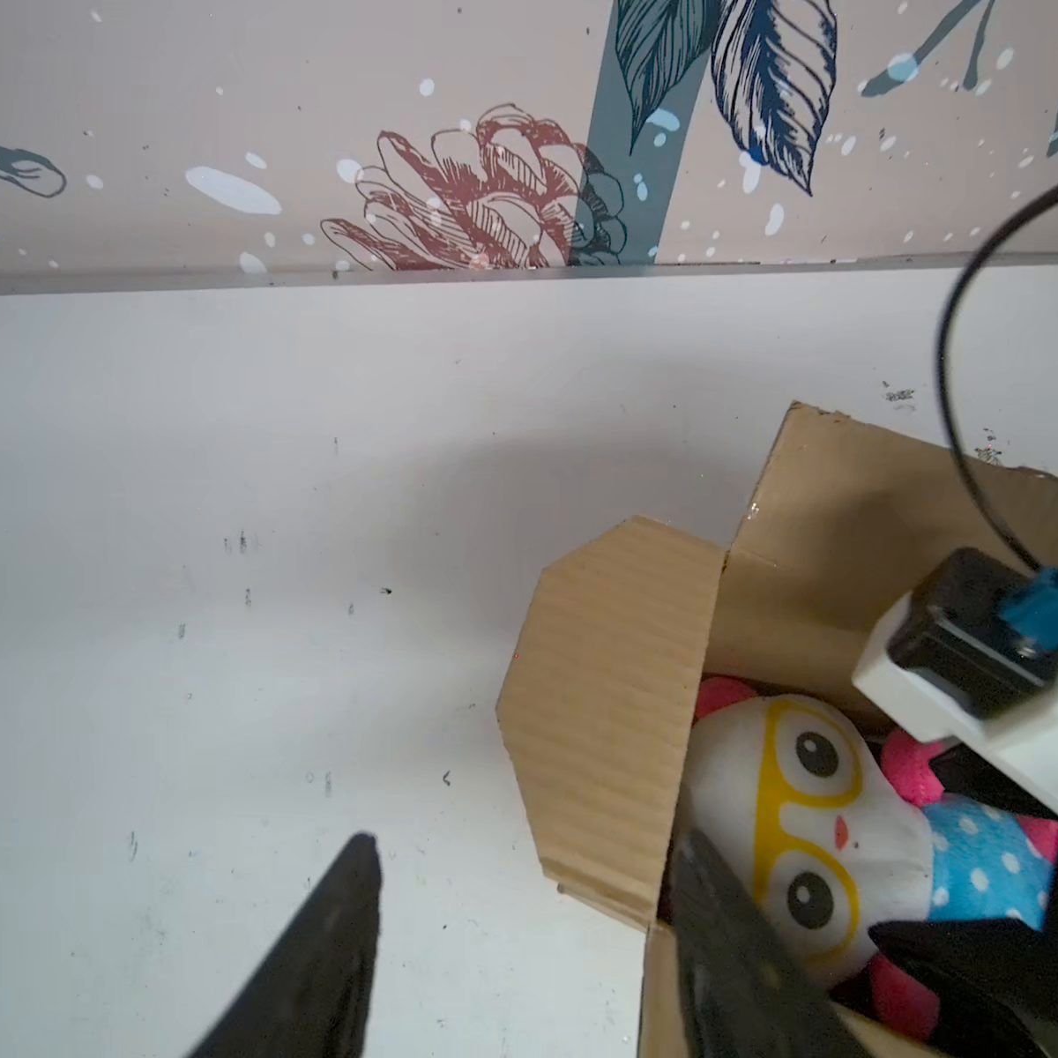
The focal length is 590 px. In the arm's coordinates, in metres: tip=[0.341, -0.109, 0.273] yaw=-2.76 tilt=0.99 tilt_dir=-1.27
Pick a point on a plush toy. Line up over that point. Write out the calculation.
Plush toy: pixel (846, 843)
Spot straight below the gripper: (455, 872)
Error right in the picture ~ 0.168 m
Error up in the picture ~ 0.009 m
Picture right, in the arm's axes = (cos(yaw), sin(yaw)) = (cos(-2.76), sin(-2.76)) = (-0.928, -0.372)
Picture up, in the arm's axes = (-sin(yaw), cos(yaw)) = (0.372, -0.928)
Move = error right * picture right + error up * picture up = 0.168 * (-0.928, -0.372) + 0.009 * (0.372, -0.928) = (-0.153, -0.071) m
New position = tip + move = (0.341, -0.109) + (-0.153, -0.071) = (0.188, -0.180) m
Distance to move = sqrt((-0.153)**2 + (-0.071)**2) = 0.169 m
Lined up already (within 0.02 m)? 0.169 >= 0.02, so no
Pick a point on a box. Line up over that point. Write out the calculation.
Box: pixel (659, 607)
Spot straight below the gripper: (455, 872)
Error right in the picture ~ 0.064 m
Error up in the picture ~ 0.078 m
Picture right, in the arm's axes = (cos(yaw), sin(yaw)) = (cos(-2.76), sin(-2.76)) = (-0.928, -0.372)
Picture up, in the arm's axes = (-sin(yaw), cos(yaw)) = (0.372, -0.928)
Move = error right * picture right + error up * picture up = 0.064 * (-0.928, -0.372) + 0.078 * (0.372, -0.928) = (-0.030, -0.096) m
New position = tip + move = (0.341, -0.109) + (-0.030, -0.096) = (0.311, -0.205) m
Distance to move = sqrt((-0.030)**2 + (-0.096)**2) = 0.101 m
Lined up already (within 0.02 m)? 0.101 >= 0.02, so no
